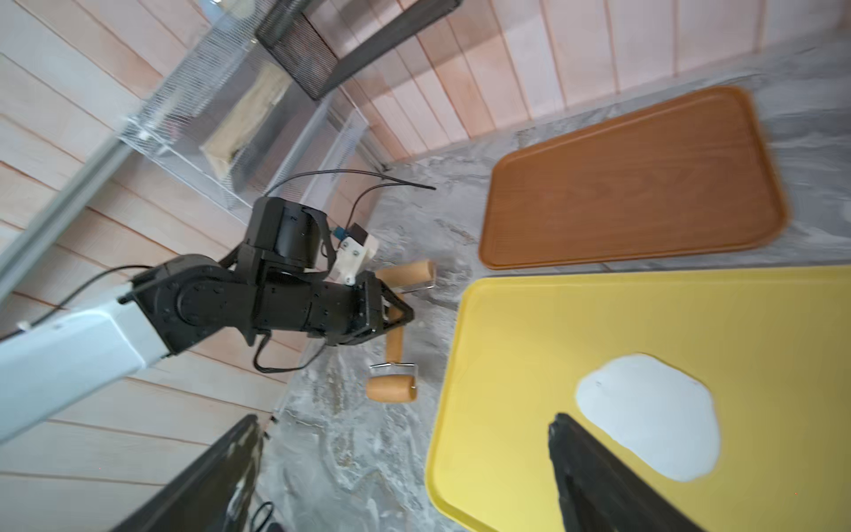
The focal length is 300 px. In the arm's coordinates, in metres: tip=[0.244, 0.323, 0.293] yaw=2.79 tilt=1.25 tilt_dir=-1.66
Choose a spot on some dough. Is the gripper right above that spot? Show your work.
Dough: at (650, 415)
Where the gripper would land: (599, 498)
Gap right in the picture ≈ 0.063 m
Gap up in the picture ≈ 0.055 m
Picture right, in the arm's axes = (cos(yaw), sin(yaw)) = (cos(2.79), sin(2.79)) = (-0.939, 0.344)
Picture up, in the arm's axes = (-sin(yaw), cos(yaw)) = (-0.344, -0.939)
Move = gap right × picture right + gap up × picture up = 0.063 × (-0.939, 0.344) + 0.055 × (-0.344, -0.939) = (-0.078, -0.030) m
New position = tip + move = (0.244, 0.323) + (-0.078, -0.030) = (0.166, 0.293) m
Distance to move = √((-0.078)² + (-0.030)²) = 0.084 m
Lined up (within 0.02 m)? 0.084 ≥ 0.02, so no
